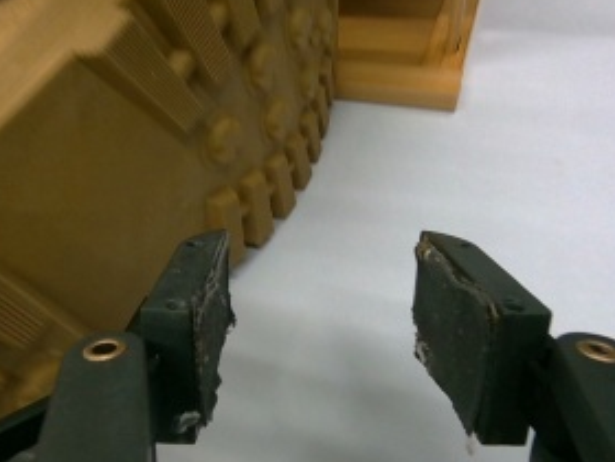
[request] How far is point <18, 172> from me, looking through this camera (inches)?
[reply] About 3.6 inches.
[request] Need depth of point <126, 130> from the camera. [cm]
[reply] Close to 10.9 centimetres.
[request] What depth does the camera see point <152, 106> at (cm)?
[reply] Roughly 11.0 centimetres.
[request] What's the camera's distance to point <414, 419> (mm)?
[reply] About 136 millimetres.
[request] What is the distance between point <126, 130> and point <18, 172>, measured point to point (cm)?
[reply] Roughly 2.6 centimetres in a straight line.
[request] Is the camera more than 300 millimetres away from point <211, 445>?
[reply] no
